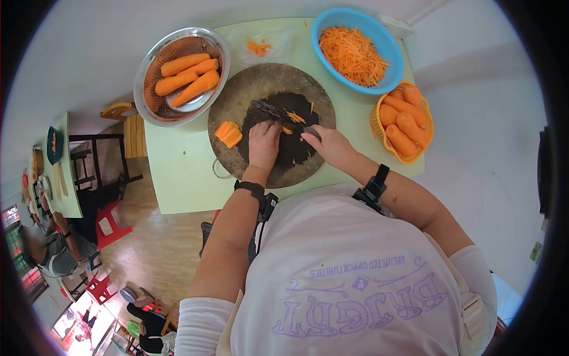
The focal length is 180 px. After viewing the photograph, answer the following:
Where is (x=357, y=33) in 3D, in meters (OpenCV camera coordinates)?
(0.267, -0.449, 0.412)

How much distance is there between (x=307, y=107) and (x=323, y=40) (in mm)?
224

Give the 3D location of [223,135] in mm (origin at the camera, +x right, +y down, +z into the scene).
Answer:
(-133, -94, 449)

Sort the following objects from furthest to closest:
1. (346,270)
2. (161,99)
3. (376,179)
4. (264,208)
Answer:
(161,99) > (264,208) > (376,179) > (346,270)

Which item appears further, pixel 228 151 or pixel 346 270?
pixel 228 151

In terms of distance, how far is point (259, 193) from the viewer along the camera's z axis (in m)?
0.395

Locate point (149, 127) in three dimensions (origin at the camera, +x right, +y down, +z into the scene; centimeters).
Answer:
(-41.3, -14.8, 48.0)

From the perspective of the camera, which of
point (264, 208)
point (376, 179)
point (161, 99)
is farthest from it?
point (161, 99)

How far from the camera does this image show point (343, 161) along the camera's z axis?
0.352 metres

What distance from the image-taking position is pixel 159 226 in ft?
3.973

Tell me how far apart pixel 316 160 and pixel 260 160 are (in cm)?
15.5

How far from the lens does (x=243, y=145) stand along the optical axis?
0.468 metres

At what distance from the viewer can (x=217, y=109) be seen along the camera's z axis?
1.473ft

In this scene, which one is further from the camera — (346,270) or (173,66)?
(173,66)

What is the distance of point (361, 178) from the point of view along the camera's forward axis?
0.330m

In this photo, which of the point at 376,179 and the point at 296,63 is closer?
the point at 376,179

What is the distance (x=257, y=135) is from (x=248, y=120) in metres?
0.072

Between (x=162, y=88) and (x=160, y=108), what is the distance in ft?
0.197

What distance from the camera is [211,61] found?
0.424 metres

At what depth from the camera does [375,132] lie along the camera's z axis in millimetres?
484

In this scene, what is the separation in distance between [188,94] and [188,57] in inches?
4.62

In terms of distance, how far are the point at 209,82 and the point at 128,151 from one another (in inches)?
36.59

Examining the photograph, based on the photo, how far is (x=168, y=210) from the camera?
20.85 inches
